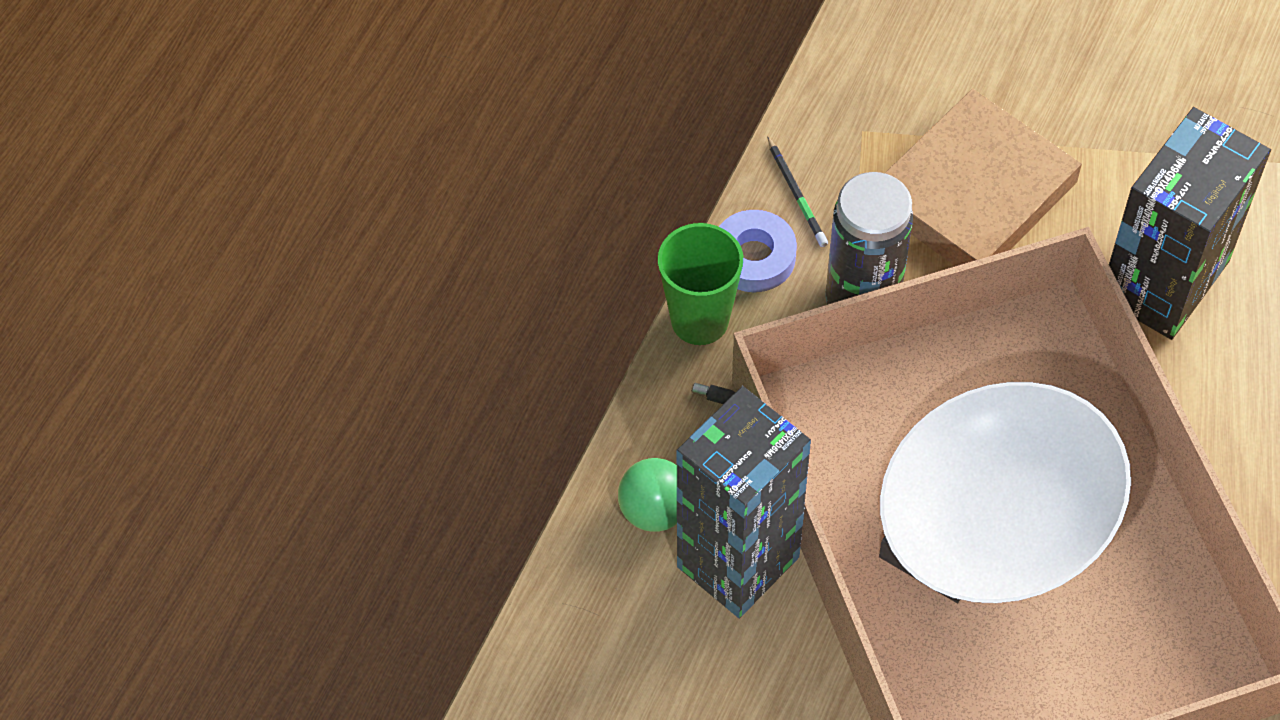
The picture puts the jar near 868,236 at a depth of 1.82 meters.
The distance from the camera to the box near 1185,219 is 1.79 meters.
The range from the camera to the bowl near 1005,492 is 1.81 meters.
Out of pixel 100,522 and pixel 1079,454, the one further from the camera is pixel 100,522.
